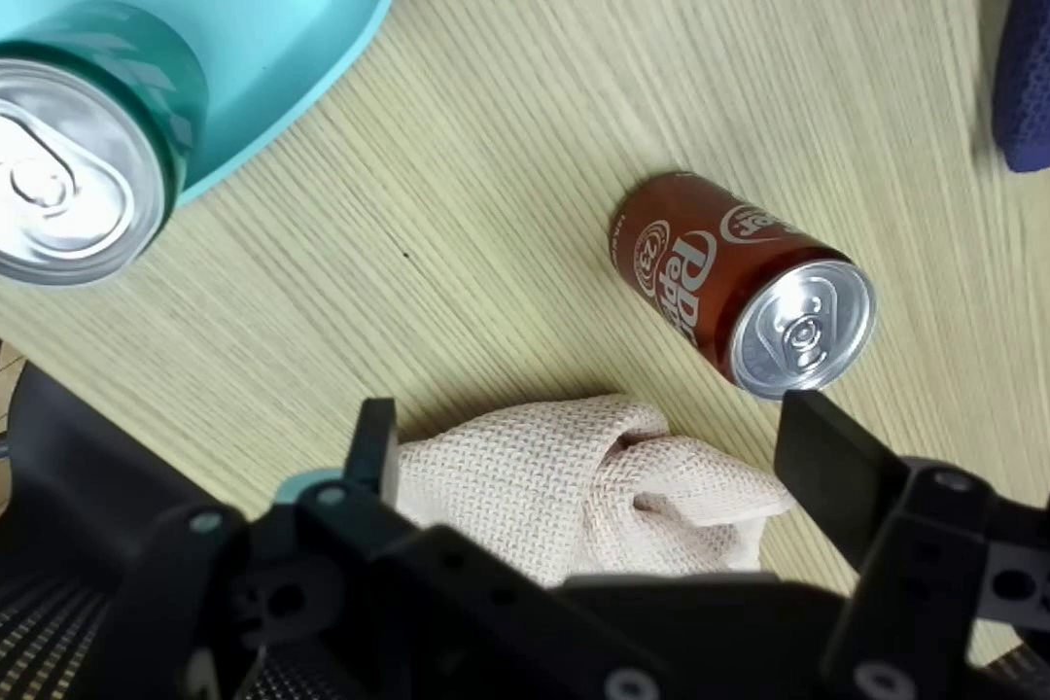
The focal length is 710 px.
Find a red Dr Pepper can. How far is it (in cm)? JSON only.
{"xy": [730, 282], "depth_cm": 24.4}
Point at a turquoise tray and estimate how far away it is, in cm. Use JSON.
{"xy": [283, 57], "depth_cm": 26.3}
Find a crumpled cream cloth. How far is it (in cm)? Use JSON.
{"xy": [525, 487], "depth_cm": 34.0}
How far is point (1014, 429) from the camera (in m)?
0.439
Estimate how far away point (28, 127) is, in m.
0.160
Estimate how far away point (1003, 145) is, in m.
0.337
